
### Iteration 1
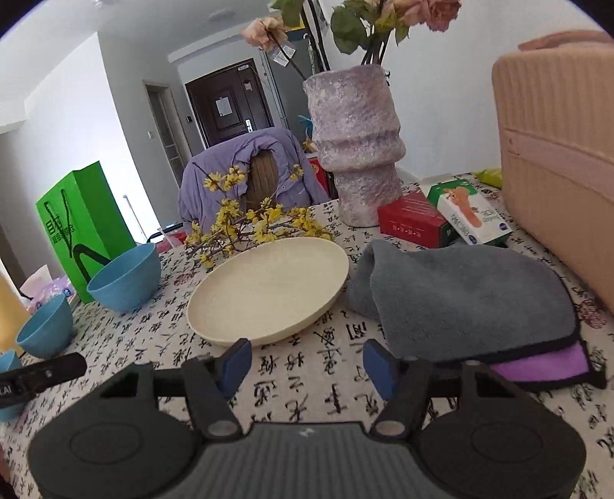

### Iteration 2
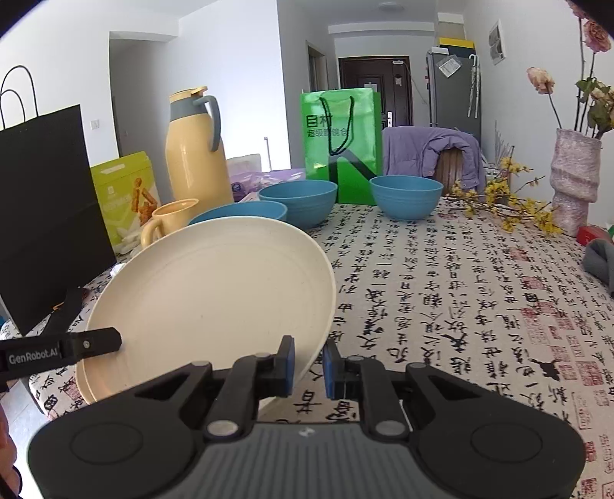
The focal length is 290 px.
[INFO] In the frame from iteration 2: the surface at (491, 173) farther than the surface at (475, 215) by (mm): 1043
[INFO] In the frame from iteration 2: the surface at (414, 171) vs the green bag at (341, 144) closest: green bag at (341, 144)
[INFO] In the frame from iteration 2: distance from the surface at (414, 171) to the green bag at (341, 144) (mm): 686
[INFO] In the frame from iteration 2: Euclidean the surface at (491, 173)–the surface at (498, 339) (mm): 1908
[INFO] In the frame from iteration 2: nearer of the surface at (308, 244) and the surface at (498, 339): surface at (308, 244)
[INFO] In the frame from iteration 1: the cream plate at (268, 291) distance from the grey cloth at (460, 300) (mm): 232
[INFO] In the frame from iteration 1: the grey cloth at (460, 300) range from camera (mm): 184
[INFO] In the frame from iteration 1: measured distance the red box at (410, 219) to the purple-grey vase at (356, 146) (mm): 123
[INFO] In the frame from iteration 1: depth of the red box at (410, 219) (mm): 342
